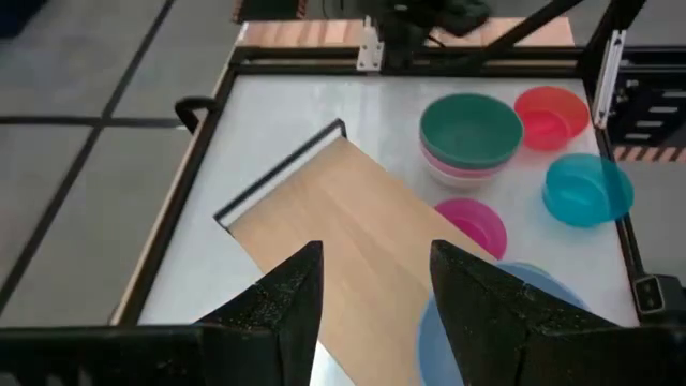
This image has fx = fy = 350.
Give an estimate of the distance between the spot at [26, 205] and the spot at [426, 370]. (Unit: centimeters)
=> Around 223.4 centimeters.
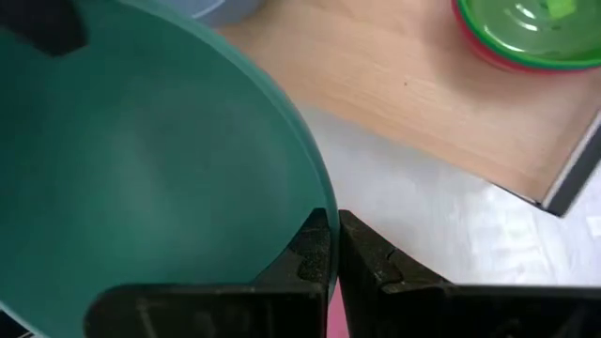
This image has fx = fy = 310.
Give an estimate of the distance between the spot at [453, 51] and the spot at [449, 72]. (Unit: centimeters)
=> Around 1.6 centimeters.
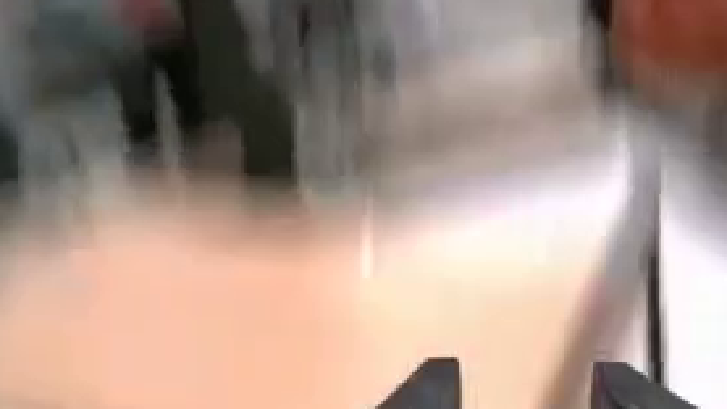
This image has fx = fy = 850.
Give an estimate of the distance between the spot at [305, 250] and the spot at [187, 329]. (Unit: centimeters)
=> Around 7.2 centimeters.
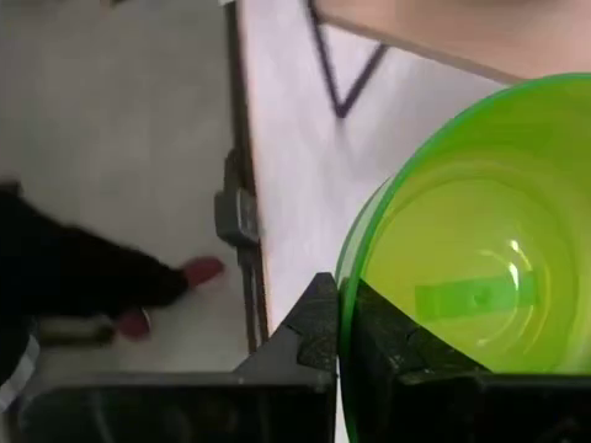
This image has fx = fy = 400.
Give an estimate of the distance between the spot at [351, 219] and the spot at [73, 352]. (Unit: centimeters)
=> Around 134.7 centimeters.
